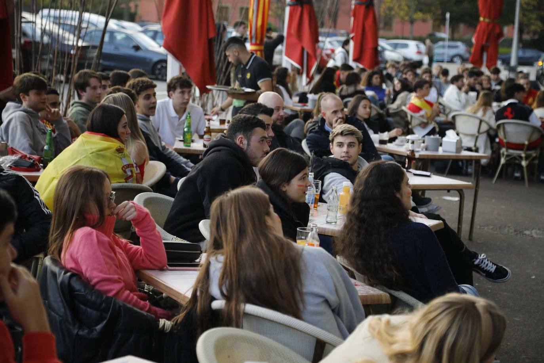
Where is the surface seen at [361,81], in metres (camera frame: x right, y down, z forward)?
(1.72, -1.92, 24.91)

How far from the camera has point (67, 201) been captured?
5.94 meters

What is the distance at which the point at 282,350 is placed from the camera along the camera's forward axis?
454 centimetres

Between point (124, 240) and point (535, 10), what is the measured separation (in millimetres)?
70135

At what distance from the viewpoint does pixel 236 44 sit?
690 inches

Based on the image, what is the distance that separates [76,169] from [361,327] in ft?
7.73

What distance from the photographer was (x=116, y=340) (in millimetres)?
5227

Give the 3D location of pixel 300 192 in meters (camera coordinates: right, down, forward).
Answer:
(0.16, 0.06, 7.38)

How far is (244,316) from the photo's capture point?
16.1 ft

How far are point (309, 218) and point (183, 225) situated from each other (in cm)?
92

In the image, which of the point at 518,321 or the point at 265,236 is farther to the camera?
the point at 518,321

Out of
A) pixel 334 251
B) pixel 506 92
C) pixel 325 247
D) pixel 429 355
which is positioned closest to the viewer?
pixel 429 355

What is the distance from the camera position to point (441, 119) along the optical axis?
22922 mm

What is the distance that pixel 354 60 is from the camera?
84.2 feet

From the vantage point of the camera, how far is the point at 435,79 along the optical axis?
34.5 meters

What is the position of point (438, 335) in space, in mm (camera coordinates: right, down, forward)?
(458, 425, 3586)

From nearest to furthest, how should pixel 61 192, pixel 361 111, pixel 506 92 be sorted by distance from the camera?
pixel 61 192
pixel 361 111
pixel 506 92

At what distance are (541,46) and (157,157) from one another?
69765 mm

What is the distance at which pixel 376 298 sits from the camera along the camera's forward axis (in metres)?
6.23

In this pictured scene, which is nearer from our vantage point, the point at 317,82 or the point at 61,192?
the point at 61,192

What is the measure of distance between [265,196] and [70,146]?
13.9 ft

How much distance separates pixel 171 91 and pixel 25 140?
409 centimetres

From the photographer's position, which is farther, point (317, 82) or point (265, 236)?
point (317, 82)
